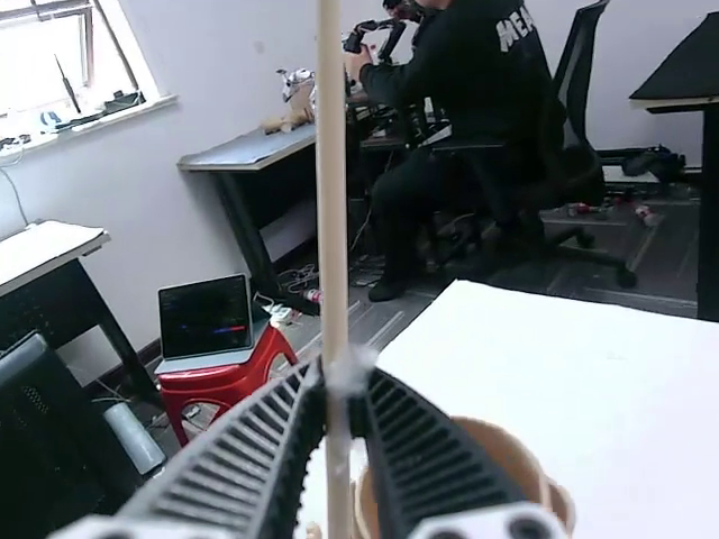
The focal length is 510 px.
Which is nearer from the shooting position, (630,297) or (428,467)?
(428,467)

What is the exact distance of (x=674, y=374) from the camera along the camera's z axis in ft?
1.469

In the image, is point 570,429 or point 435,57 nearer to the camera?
point 570,429

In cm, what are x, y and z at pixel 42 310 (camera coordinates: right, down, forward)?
(-97.4, 12.2, 155.9)

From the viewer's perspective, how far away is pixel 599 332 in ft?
1.706

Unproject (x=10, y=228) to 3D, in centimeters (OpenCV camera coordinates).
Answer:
(-117.5, -14.2, 170.9)

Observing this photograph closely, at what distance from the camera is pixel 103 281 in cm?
190.7

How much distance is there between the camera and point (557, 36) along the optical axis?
7.244 feet

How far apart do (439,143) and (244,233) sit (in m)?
0.883

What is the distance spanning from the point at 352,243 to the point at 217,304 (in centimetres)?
127.2

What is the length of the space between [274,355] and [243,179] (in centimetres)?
101.8

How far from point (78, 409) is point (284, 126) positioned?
6.044ft

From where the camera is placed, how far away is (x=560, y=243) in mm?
1997

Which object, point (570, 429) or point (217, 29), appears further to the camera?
point (217, 29)

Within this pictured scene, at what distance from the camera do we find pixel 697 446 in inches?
15.03

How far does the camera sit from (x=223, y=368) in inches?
46.42

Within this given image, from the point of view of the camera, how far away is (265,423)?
0.330ft
